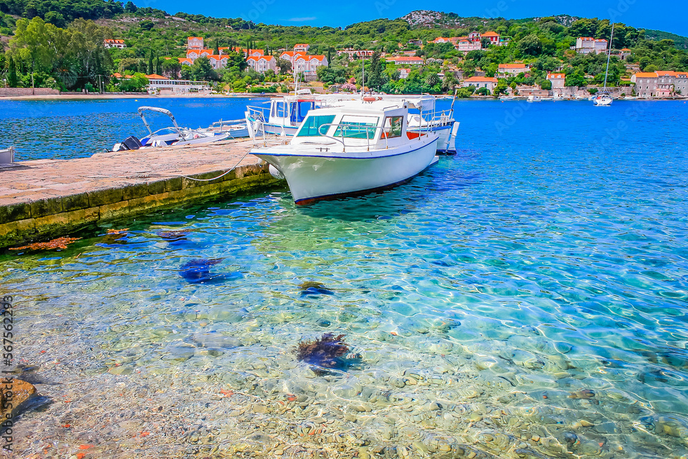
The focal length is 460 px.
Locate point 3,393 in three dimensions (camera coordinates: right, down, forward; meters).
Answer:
(-2.94, 1.42, 3.99)

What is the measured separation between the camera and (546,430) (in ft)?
12.6

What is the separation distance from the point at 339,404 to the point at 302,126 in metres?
9.34

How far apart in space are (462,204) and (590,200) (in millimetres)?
3539

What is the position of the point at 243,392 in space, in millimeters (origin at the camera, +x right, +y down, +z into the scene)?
(-925, 1490, 4237)

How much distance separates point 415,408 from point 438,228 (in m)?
6.15

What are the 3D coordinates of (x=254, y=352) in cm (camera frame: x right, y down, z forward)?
(-95, 131, 492)

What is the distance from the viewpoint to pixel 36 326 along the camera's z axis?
528 centimetres

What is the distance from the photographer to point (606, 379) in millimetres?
4565

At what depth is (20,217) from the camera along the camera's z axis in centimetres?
811

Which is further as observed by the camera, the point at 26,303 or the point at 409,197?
the point at 409,197

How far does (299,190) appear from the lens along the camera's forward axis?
11.2 meters

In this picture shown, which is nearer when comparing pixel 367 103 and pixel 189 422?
pixel 189 422

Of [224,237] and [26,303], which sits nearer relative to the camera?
[26,303]

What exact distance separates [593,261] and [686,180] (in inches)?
409

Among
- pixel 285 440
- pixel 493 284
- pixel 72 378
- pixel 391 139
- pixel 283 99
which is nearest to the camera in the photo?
pixel 285 440

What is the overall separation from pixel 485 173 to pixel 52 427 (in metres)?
15.8

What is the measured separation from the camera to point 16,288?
6.41m

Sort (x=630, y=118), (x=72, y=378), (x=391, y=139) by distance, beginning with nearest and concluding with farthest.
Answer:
(x=72, y=378)
(x=391, y=139)
(x=630, y=118)

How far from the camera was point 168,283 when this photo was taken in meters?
6.69

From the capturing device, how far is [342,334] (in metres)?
5.35

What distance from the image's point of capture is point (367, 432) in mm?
3750

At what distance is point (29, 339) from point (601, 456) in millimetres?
5587
